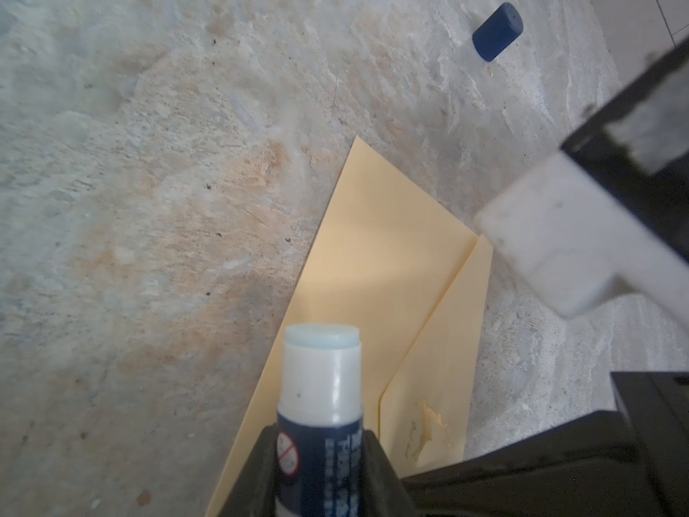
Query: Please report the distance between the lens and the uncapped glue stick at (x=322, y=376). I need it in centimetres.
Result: around 7.6 centimeters
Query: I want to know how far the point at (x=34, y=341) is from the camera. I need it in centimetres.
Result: around 7.0 centimeters
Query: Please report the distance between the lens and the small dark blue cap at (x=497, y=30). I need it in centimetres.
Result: around 24.5 centimeters
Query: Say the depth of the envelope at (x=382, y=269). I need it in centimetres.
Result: around 14.5 centimeters
